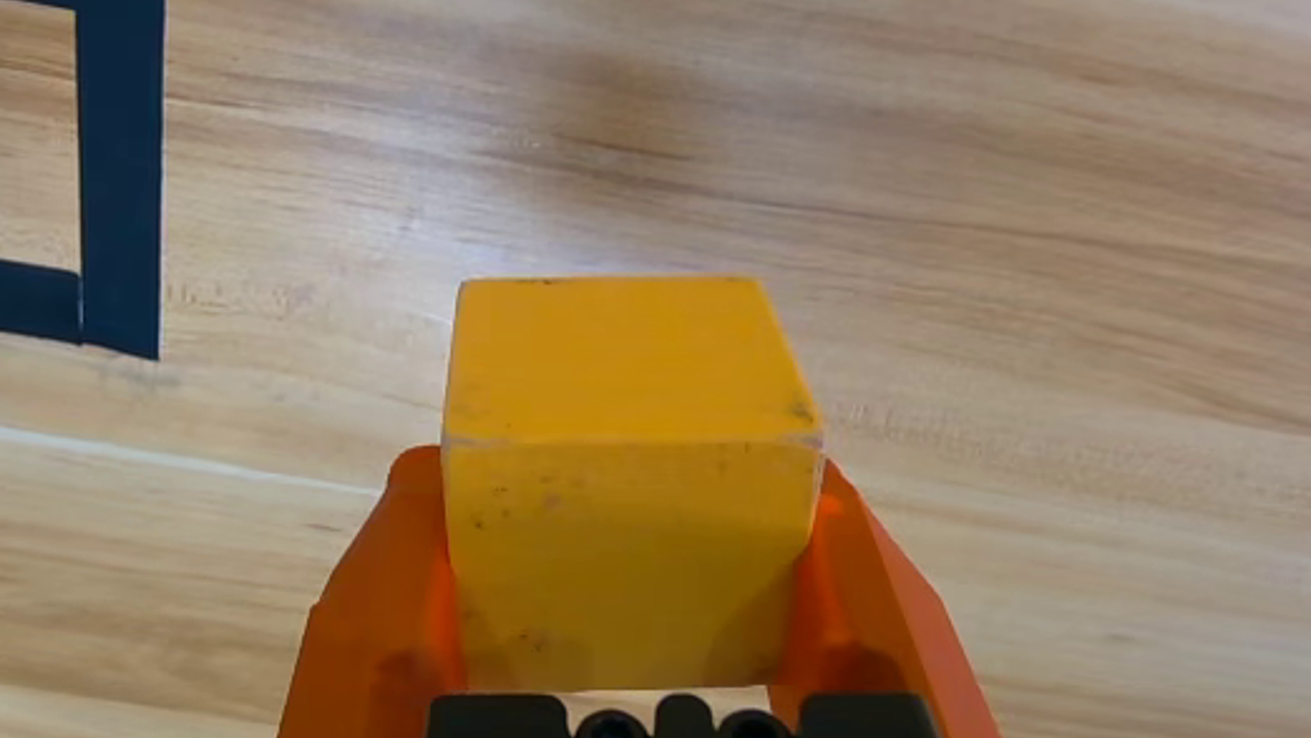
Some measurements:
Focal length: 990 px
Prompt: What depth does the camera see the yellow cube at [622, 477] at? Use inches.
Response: 4.2 inches

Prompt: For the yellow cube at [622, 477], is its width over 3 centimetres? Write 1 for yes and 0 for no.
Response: 1

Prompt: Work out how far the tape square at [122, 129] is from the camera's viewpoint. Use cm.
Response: 23.2 centimetres

